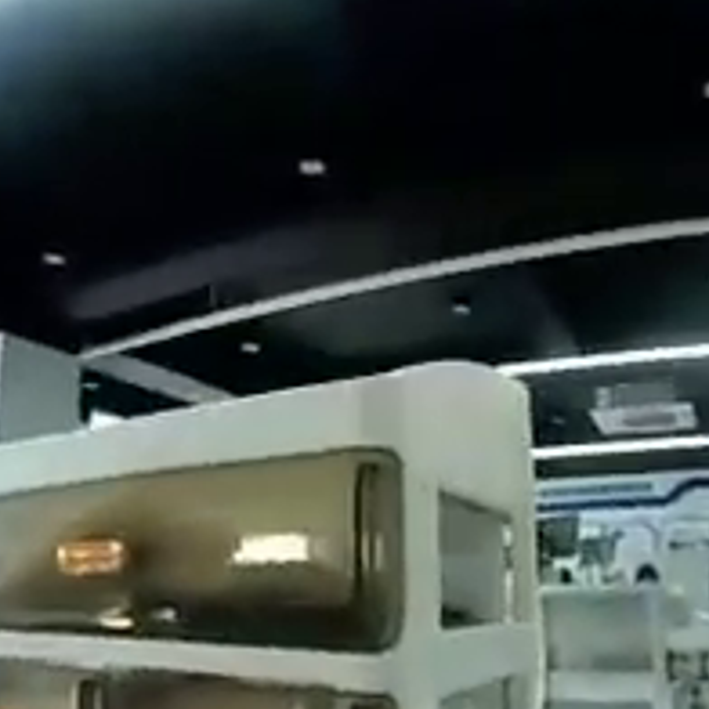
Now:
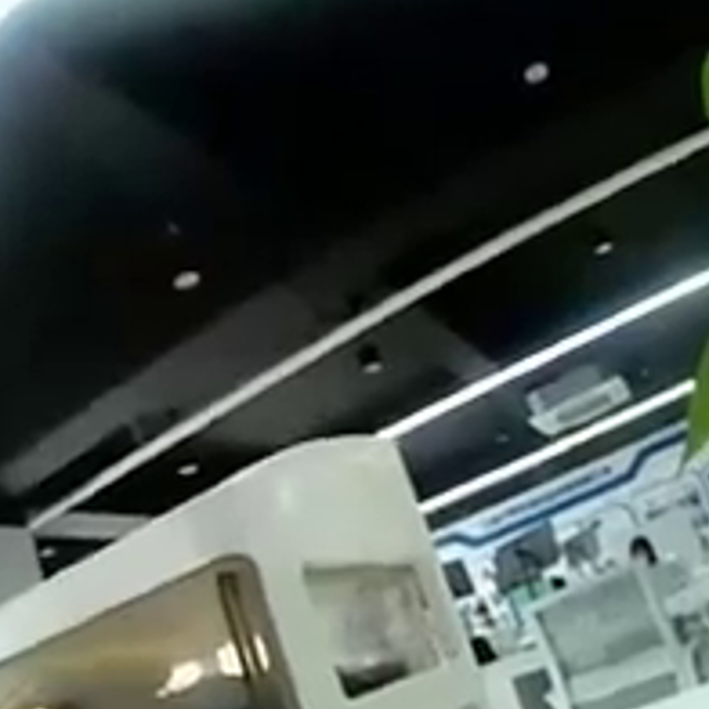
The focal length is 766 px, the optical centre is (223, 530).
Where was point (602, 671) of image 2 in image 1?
[584, 675]
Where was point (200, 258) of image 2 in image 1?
[332, 151]
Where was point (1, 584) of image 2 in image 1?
[43, 404]
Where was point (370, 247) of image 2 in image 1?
[500, 196]
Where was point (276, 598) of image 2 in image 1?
[410, 505]
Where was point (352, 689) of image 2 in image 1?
[445, 620]
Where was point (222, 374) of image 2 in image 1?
[315, 268]
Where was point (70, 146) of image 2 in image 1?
[239, 5]
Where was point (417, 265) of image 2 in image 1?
[541, 228]
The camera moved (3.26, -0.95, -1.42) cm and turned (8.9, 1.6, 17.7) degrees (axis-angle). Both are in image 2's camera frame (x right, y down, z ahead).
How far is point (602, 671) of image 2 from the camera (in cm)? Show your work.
In image 1: (584, 675)
Lens distortion: too large to triangulate
Depth ~ 223.3 cm
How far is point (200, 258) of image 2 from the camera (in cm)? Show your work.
In image 1: (332, 151)
Lens distortion: too large to triangulate
Depth ~ 298.9 cm
